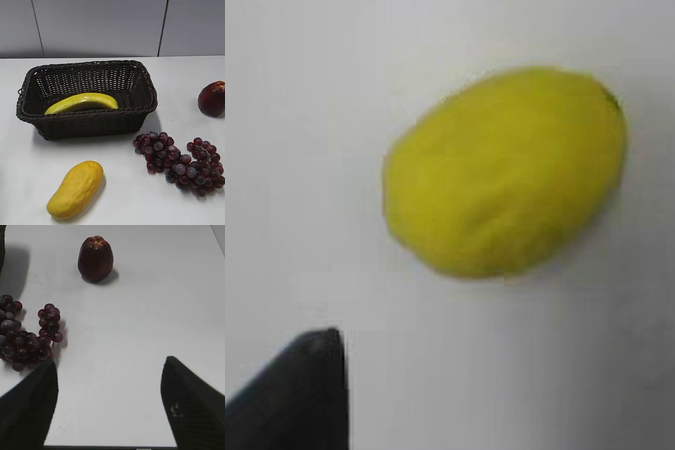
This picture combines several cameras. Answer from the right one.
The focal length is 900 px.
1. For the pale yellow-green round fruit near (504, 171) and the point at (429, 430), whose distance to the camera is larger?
The point at (429, 430) sits farther back.
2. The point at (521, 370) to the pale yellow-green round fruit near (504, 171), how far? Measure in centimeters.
I'd say 9.6 cm.
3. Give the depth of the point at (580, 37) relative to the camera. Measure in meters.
Around 0.322 m.
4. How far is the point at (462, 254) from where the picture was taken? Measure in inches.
The camera is 11.4 in from the point at (462, 254).
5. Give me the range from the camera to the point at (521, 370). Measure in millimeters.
343 mm or so.
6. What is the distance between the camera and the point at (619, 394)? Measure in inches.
Estimated at 13.4 in.
